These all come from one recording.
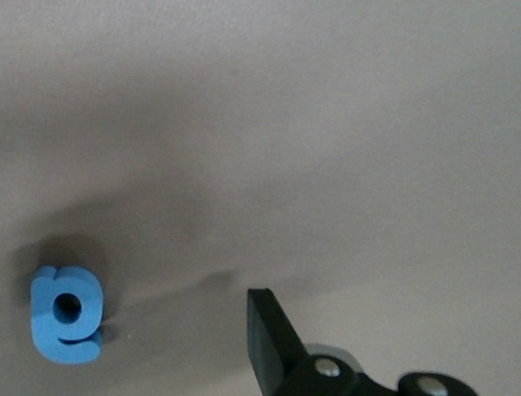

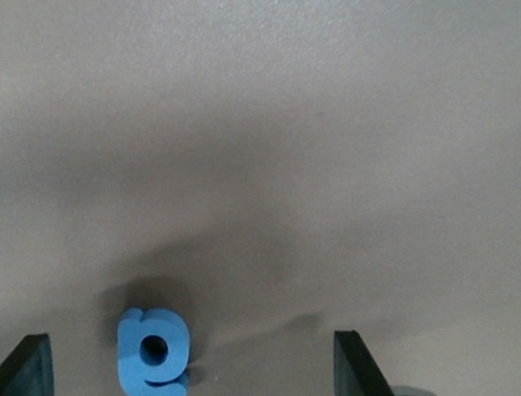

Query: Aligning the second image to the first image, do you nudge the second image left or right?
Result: left
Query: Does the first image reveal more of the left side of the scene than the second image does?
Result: no
